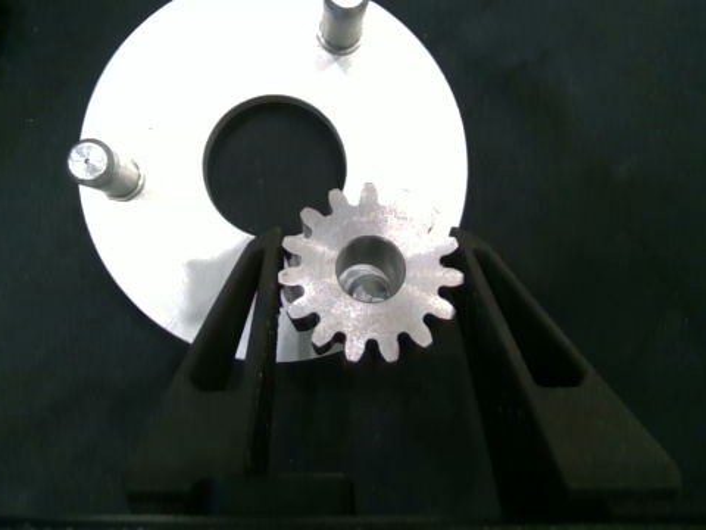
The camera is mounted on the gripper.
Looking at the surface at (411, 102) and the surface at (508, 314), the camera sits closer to the surface at (508, 314).
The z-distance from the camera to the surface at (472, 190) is 17.9 cm.
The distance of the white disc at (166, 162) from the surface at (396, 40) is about 9.1 cm.
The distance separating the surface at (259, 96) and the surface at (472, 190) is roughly 8.4 cm.
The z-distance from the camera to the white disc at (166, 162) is 16.2 cm.
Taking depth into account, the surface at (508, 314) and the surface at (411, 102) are 10.0 cm apart.
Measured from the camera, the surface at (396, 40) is 16.9 cm away.
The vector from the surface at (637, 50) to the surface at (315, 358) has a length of 16.6 cm.
